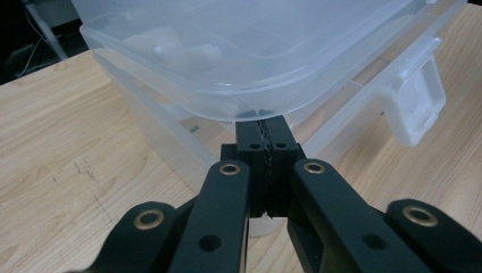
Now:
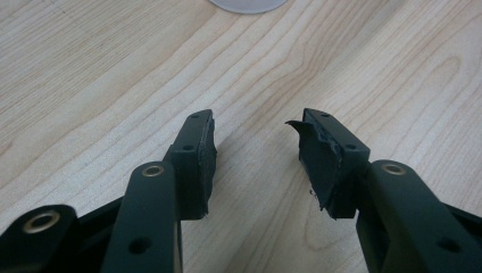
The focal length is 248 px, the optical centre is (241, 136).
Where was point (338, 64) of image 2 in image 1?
out of view
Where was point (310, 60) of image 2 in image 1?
out of view
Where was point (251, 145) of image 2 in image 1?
out of view
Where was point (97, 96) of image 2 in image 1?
out of view
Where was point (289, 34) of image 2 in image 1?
[280, 260]
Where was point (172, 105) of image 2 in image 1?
out of view
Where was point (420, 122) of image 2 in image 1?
out of view
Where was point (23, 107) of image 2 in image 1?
out of view
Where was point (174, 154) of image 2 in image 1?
on the gripper
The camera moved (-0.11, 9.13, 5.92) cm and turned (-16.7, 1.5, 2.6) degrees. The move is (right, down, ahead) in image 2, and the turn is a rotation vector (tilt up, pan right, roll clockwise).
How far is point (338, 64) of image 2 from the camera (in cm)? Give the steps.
Match in image 1: out of view, so can't triangulate
Depth ≈ 13.1 cm
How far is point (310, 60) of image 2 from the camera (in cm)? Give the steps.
Match in image 1: out of view, so can't triangulate
Depth ≈ 13.2 cm
